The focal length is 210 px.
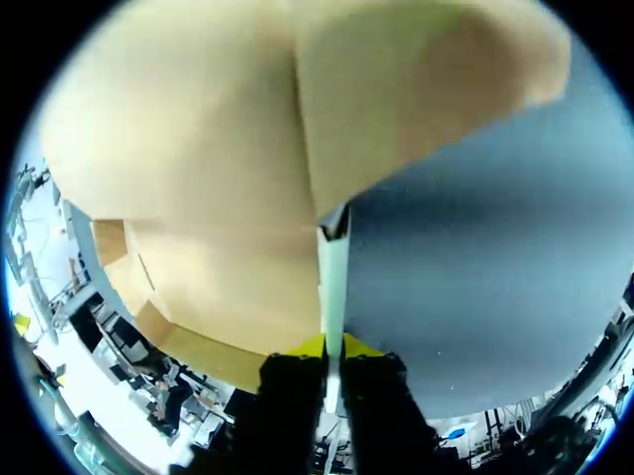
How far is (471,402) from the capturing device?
0.134 m

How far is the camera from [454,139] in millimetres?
74

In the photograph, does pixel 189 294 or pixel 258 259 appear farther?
pixel 189 294

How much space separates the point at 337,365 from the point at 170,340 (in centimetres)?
19.0

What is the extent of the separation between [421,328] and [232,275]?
0.126 meters

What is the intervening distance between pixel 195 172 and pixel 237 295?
8.3cm

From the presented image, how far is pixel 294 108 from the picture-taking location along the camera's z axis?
7.8cm

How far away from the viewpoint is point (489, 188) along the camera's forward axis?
0.076 meters

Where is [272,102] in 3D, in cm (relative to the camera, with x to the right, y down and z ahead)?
(-2.1, -6.1, 7.8)

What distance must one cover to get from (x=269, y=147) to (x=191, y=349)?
0.642ft

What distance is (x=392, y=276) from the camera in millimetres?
106

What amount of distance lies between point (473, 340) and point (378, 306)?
84 mm

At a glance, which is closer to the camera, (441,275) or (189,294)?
(441,275)

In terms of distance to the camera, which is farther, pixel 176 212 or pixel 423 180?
pixel 176 212

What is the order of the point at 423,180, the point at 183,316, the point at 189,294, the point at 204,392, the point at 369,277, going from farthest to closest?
the point at 204,392
the point at 183,316
the point at 189,294
the point at 369,277
the point at 423,180

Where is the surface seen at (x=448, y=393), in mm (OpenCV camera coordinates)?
(129, 153, 132)

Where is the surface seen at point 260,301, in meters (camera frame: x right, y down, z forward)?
(-0.037, 0.041, 0.127)

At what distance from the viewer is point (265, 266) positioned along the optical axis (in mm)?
114

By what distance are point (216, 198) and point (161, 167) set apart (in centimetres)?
5.4

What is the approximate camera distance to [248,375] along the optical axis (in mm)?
141

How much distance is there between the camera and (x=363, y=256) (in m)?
0.106

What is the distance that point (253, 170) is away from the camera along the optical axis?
0.093m

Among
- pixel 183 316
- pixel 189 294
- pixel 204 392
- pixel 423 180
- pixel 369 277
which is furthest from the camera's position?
pixel 204 392
